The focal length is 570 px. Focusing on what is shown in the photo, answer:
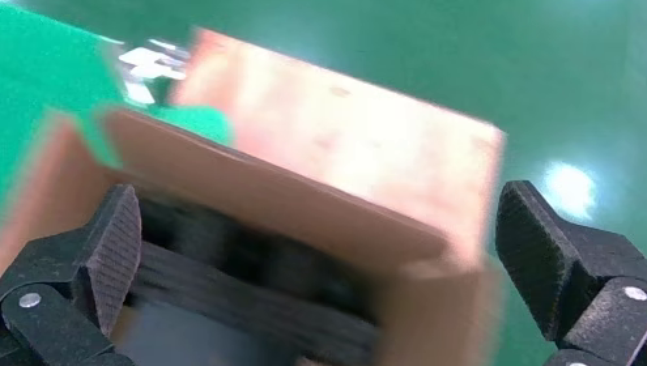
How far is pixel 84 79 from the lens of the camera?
53.4cm

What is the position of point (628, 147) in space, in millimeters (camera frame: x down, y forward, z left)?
(-38, 620, -320)

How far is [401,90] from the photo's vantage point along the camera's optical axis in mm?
590

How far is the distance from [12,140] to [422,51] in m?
0.416

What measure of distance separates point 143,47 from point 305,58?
16.4 centimetres

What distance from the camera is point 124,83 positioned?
1.780 feet

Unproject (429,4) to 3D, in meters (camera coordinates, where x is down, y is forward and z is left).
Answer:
(-0.191, 0.613, -0.113)

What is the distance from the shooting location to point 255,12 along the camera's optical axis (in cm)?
58.1

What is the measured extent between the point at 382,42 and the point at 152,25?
237 mm

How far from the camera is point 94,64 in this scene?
0.537 meters

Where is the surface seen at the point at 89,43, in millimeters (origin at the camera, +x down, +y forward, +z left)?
(-136, 539, 229)

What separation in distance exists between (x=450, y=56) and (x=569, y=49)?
13.5 centimetres

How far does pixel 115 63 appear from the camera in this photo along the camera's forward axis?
545mm

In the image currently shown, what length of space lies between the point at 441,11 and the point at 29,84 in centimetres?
42.6

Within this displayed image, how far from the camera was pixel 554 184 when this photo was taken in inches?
23.59

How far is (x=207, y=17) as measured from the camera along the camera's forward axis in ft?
1.875

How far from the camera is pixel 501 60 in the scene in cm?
61.5
